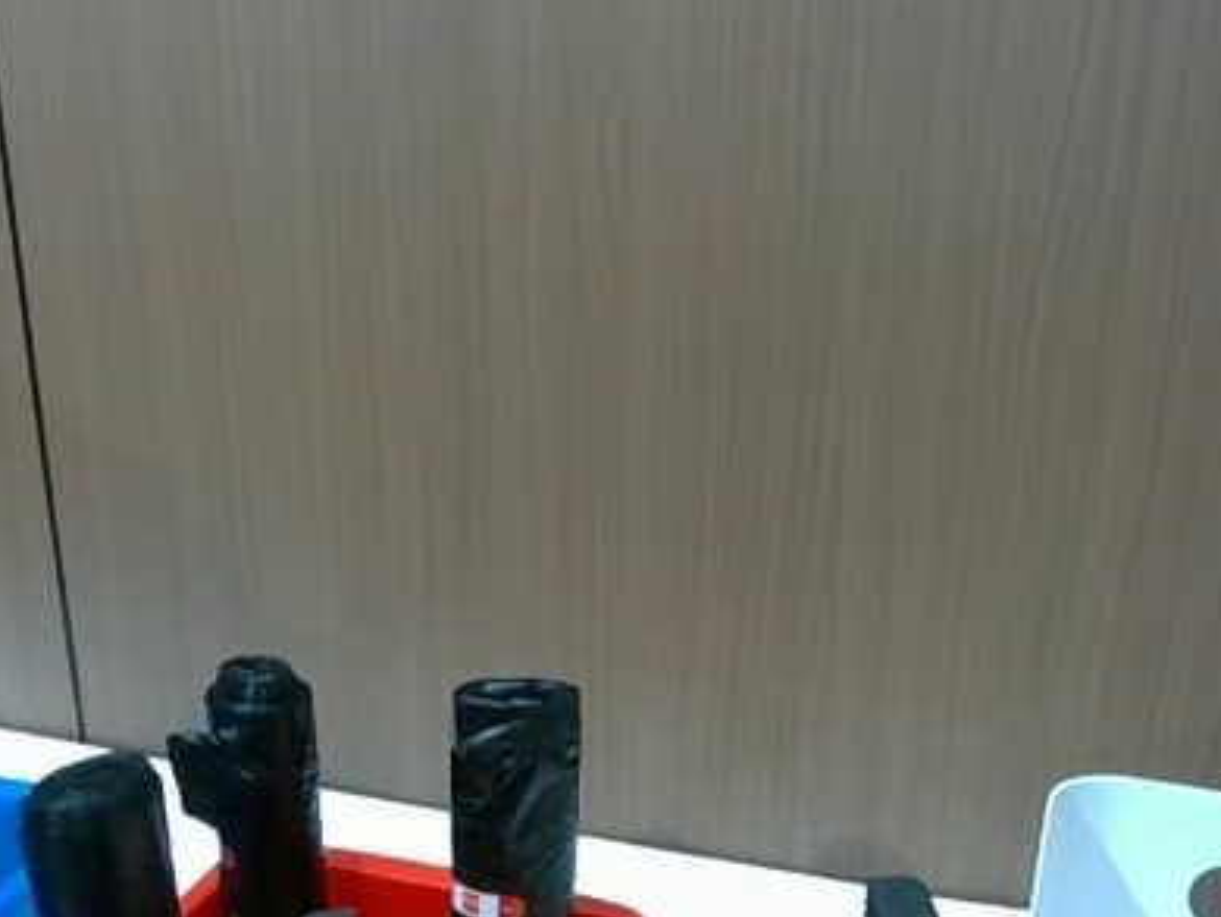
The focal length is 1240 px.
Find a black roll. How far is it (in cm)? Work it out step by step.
Pixel: (511, 724)
Edges: (455, 901), (568, 901)
Size in pixels = 568 − 455 = 113 px
Actual size ≈ 4.0 cm
Depth = focal length × actual size / size in pixels = 1240 × 4.0 / 113 = 43.9 cm
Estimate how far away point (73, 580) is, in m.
0.713
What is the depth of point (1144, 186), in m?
0.483
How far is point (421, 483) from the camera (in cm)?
62.5
